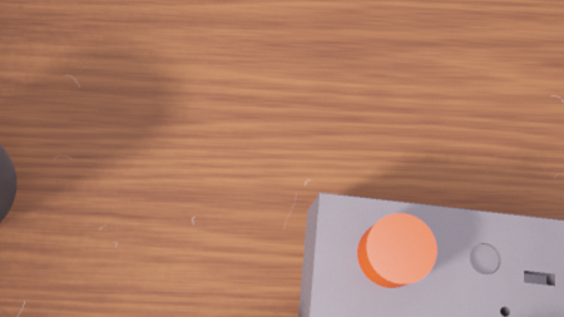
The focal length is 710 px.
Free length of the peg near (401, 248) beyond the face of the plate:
2.5 centimeters
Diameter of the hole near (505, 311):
0.6 centimeters
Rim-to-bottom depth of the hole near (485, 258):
0.3 centimeters
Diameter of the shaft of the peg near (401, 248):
3.8 centimeters
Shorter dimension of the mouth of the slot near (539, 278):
0.7 centimeters
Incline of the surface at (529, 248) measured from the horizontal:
0°
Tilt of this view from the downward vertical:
16°
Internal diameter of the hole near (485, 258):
1.8 centimeters
